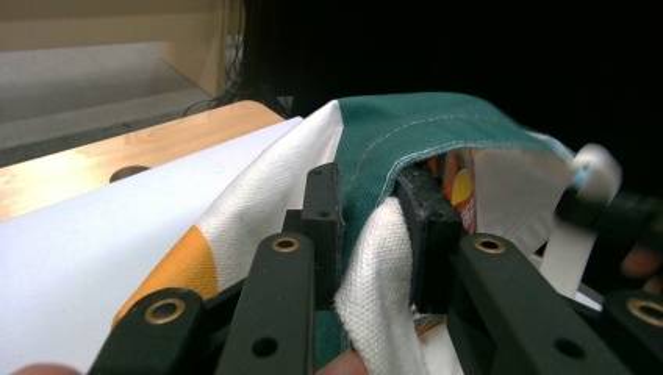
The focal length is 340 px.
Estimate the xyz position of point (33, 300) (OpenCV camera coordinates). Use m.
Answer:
(-0.211, 0.080, 0.239)

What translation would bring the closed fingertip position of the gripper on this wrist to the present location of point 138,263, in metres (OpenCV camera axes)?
(-0.169, 0.060, 0.167)

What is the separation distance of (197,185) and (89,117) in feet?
4.787

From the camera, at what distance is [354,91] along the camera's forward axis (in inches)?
49.59

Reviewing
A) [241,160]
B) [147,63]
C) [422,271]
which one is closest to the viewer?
[422,271]

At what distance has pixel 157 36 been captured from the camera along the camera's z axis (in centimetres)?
143.2

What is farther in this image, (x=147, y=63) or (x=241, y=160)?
(x=147, y=63)

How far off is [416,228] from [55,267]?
298 millimetres

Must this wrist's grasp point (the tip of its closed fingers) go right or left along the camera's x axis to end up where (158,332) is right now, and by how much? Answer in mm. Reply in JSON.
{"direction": "left", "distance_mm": 37}

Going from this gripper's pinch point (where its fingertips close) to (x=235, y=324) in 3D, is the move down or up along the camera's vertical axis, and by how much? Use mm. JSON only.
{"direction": "down", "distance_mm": 19}

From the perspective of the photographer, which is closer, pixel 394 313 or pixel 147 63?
pixel 394 313

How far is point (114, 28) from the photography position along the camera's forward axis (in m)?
1.290

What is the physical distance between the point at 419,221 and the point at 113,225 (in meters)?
0.308

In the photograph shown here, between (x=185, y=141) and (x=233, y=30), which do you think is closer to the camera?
(x=185, y=141)

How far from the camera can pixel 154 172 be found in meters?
0.360

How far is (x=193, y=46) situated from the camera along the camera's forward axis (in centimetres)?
178.4

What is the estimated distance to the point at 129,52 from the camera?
77.71 inches

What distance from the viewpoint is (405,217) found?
8.8 centimetres

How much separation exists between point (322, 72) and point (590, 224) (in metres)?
1.222

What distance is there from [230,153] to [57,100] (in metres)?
1.571

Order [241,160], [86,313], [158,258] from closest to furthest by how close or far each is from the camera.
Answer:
[86,313]
[158,258]
[241,160]

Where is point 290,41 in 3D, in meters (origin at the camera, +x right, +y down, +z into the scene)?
(-0.167, -0.588, 1.358)

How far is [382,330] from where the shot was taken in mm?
77

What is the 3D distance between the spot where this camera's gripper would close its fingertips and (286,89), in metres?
1.449

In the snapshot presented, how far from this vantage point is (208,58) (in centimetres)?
175.0

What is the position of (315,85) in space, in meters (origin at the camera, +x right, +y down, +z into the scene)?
(-0.067, -0.414, 1.367)

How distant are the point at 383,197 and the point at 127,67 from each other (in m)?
2.184
